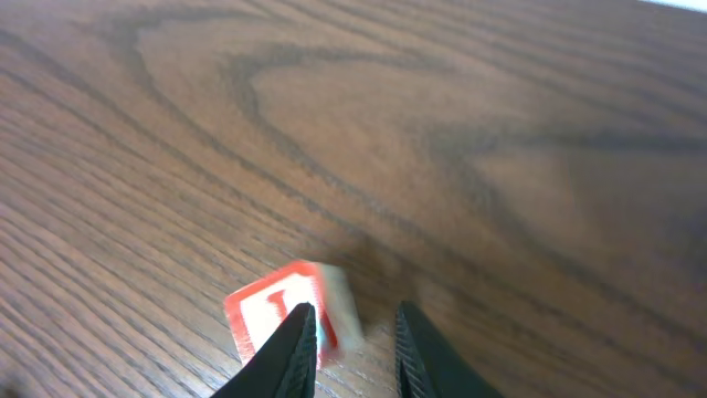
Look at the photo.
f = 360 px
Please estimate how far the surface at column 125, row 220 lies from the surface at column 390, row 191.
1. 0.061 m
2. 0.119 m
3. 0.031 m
2

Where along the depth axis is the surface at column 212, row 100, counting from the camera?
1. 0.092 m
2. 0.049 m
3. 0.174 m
3

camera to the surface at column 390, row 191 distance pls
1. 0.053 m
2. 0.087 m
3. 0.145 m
3

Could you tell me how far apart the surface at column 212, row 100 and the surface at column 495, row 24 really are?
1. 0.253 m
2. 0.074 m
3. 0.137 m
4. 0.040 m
3

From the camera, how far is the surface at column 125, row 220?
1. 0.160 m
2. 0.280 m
1

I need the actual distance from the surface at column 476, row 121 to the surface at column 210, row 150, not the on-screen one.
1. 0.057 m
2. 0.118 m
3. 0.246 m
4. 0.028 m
2

